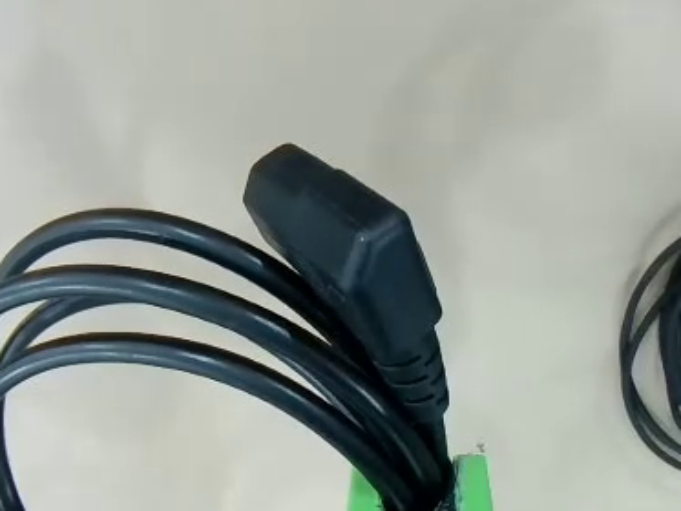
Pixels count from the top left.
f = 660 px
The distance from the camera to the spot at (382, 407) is 12.4 centimeters.
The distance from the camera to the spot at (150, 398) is 31.1 centimeters.
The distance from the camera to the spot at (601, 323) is 28.8 centimeters.
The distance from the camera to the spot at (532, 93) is 27.4 centimeters.
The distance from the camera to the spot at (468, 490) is 12.6 centimeters.
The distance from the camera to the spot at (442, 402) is 12.7 centimeters.
